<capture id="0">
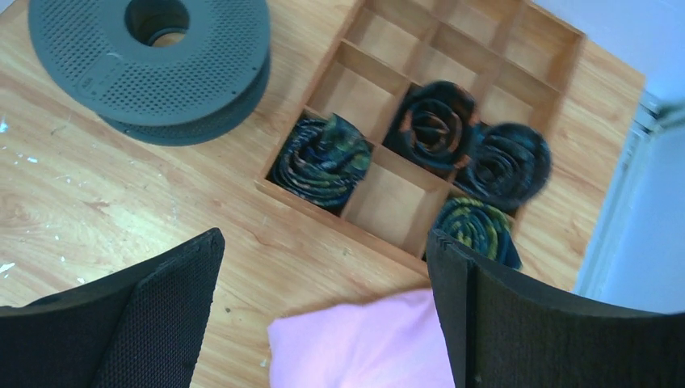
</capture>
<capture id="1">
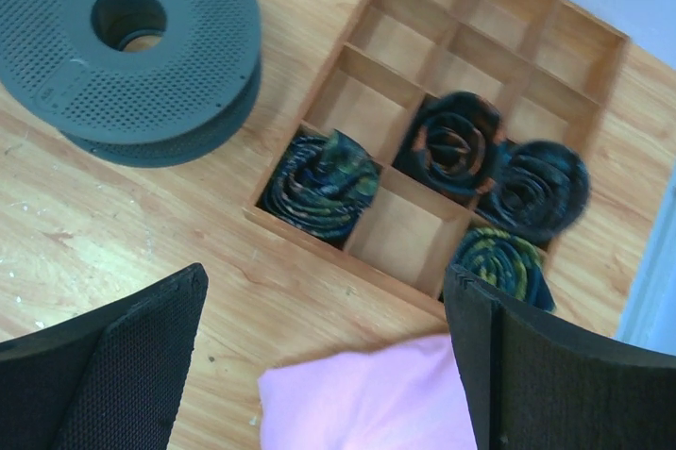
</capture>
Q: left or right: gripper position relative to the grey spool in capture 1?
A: right
